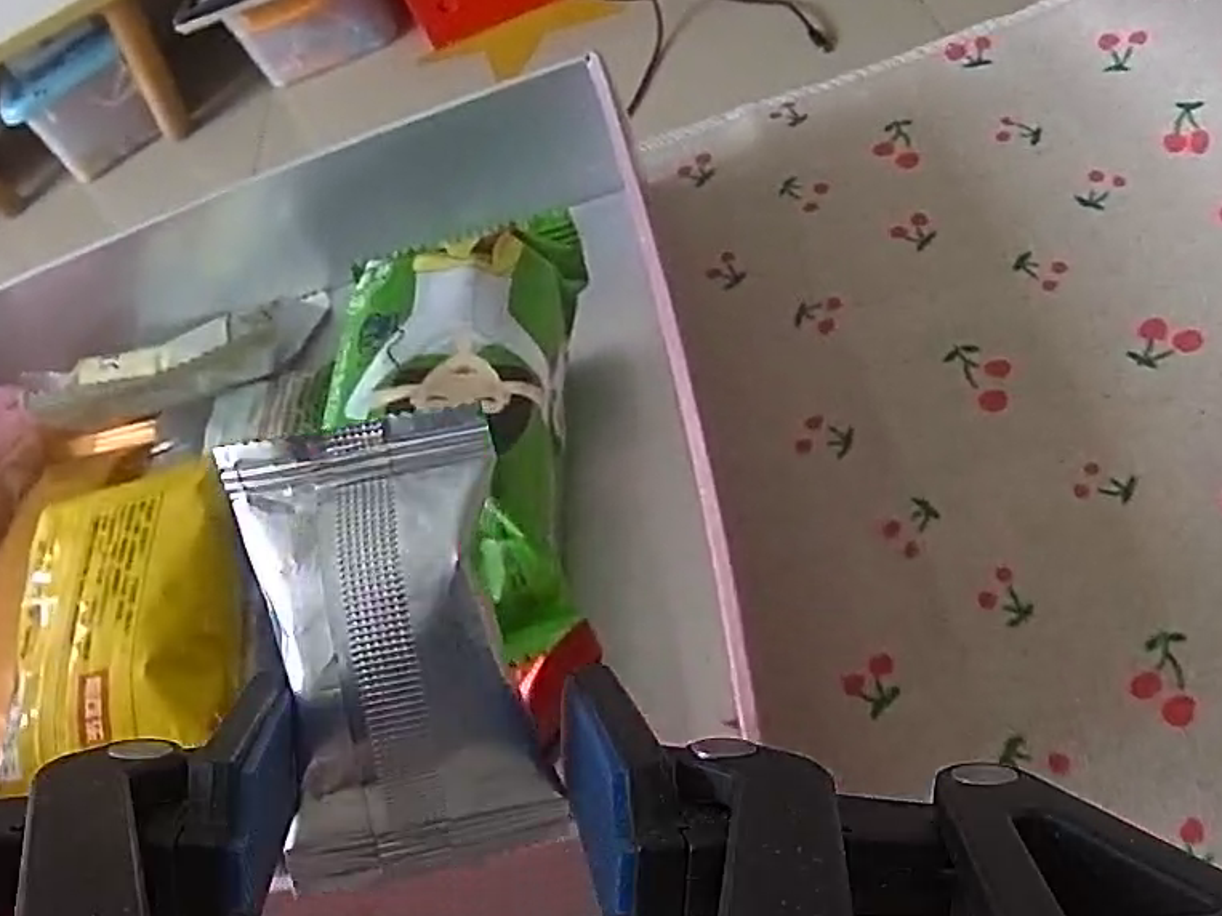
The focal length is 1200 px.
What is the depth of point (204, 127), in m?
1.154
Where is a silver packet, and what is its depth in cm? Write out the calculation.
Position in the image: (422, 761)
Edge pixels: (348, 427), (432, 865)
Apparent size = sqrt((432 - 348)^2 + (865 - 427)^2) = 446 px
Physical size: about 4.9 cm
Depth = focal length * physical size / apparent size = 1200 * 4.9 / 446 = 13.2 cm
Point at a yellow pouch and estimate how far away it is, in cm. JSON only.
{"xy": [128, 631], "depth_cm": 21.4}
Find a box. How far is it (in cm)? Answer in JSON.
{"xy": [546, 140], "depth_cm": 30.3}
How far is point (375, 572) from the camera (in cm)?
12.9
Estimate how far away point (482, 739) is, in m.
0.126
